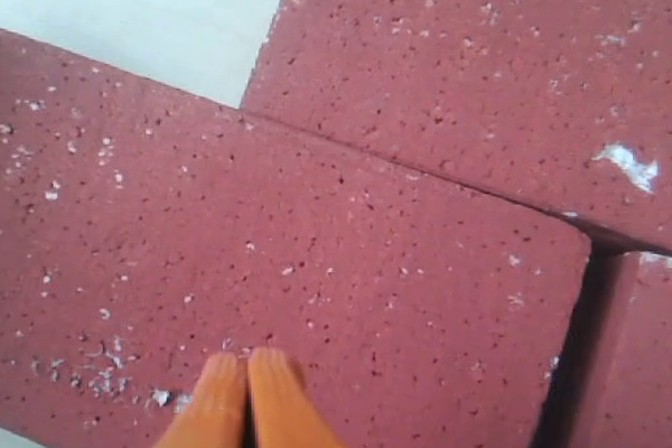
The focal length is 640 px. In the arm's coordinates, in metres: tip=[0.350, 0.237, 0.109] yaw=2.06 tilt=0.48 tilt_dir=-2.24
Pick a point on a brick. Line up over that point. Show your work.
Brick: at (86, 216)
Where the gripper would land: (297, 355)
Offset right in the image ~ -0.069 m
Offset up in the image ~ 0.042 m
Image right, in the arm's axes = (cos(yaw), sin(yaw)) = (cos(2.06), sin(2.06)) = (-0.470, 0.883)
Image up, in the arm's axes = (-sin(yaw), cos(yaw)) = (-0.883, -0.470)
Move = offset right * image right + offset up * image up = -0.069 * (-0.470, 0.883) + 0.042 * (-0.883, -0.470) = (-0.005, -0.081) m
New position = tip + move = (0.350, 0.237) + (-0.005, -0.081) = (0.345, 0.156) m
Distance to move = sqrt((-0.005)**2 + (-0.081)**2) = 0.081 m
Already lined up (within 0.02 m)? 0.081 >= 0.02, so no
